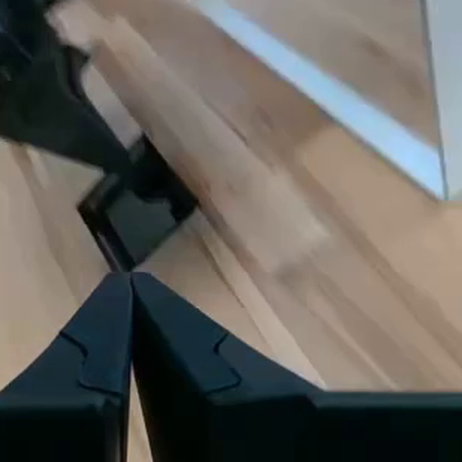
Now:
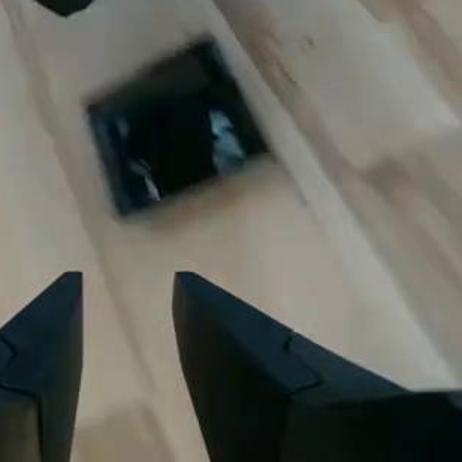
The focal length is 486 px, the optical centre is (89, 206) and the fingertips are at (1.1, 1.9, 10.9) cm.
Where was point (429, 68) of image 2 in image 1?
[306, 198]
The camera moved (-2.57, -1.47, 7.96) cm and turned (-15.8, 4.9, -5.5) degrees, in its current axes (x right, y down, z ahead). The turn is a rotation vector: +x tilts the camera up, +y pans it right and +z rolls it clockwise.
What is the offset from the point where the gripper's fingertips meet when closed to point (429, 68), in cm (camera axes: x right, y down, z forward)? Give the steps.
Same point in image 1: (306, 198)
Lens distortion: small
Without the rotation = (306, 198) rotated by (15.8, -4.9, 5.5) degrees = (271, 82)
Parallax in x = 271 - 429 = -158 px
Pixels from centre = 271 - 89 = 182 px
Depth = (focal length * move right - pixels from centre * move ahead) / parallax = (486 * (-2.57) - 182 * 7.96) / (-158) = (-1249.02 - 1448.72) / (-158) = -2697.74 / (-158) = 17.1 cm
Right of the camera = (x - centre x) * depth / focal length = (429 - 89) * 17.1 / 486 = 12.0 cm
Down from the camera = (y - centre y) * depth / focal length = (68 - 206) * 17.1 / 486 = -4.9 cm
Offset = (right, down, depth) - fingertips = (12.0, -4.9, 17.1) - (1.1, 1.9, 10.9) = (10.9, -6.8, 6.2) cm
Would the fingertips close on that exact spot? no
